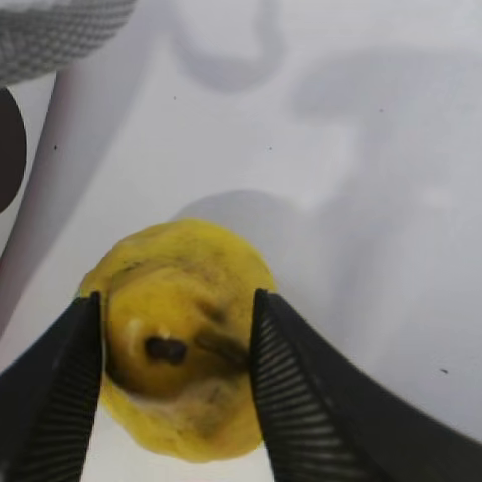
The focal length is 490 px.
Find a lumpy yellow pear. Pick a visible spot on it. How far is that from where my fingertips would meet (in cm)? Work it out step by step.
Where the fingertips would meet: at (174, 325), depth ≈ 12.1 cm
Lumpy yellow pear: at (177, 256), depth ≈ 13.3 cm
Forward = object depth − fingertip depth = 13.3 − 12.1 = 1.2 cm
Right of the fingertips ≈ 0.1 cm
Down from the fingertips ≈ -1.6 cm
Total distance = √(forward² + right² + down²) = √(1.2² + 0.1² + (-1.6)²) = 2.0 cm
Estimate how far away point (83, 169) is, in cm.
23.7
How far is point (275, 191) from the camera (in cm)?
21.0
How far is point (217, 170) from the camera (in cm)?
22.1
